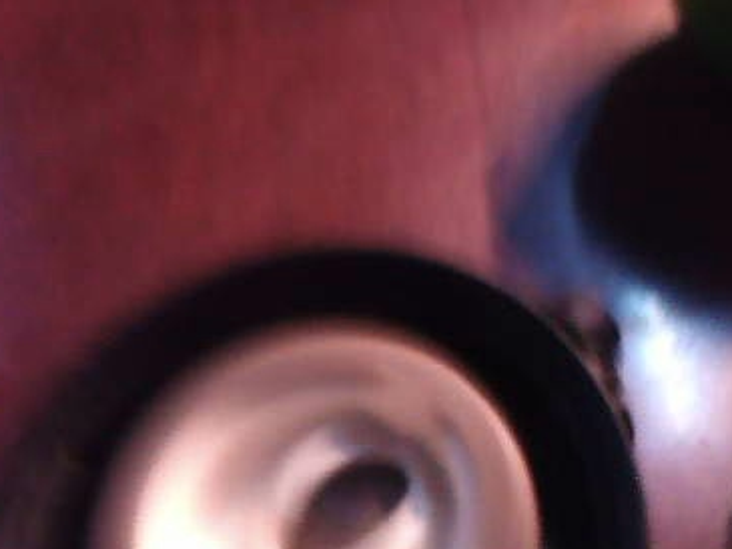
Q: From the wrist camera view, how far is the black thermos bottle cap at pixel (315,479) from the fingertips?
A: 9 millimetres.
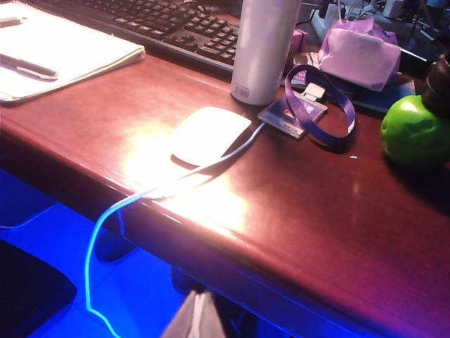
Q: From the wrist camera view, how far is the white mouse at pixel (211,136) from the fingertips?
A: 244 millimetres.
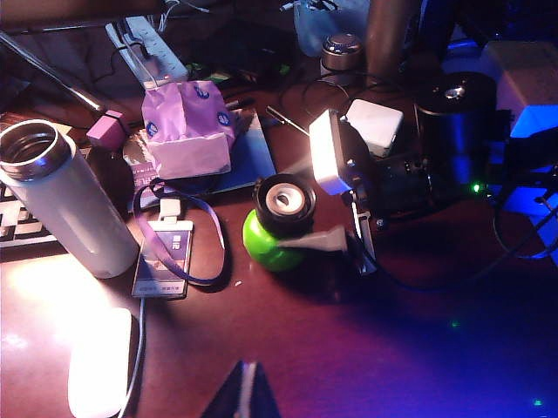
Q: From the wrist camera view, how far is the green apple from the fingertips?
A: 333 millimetres.
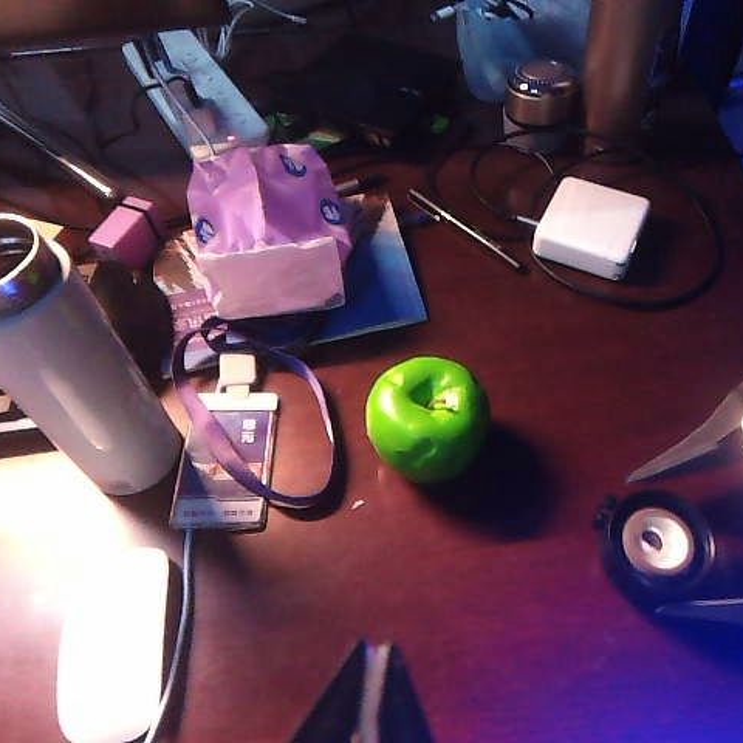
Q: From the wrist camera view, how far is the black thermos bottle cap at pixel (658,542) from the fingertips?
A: 350 millimetres.
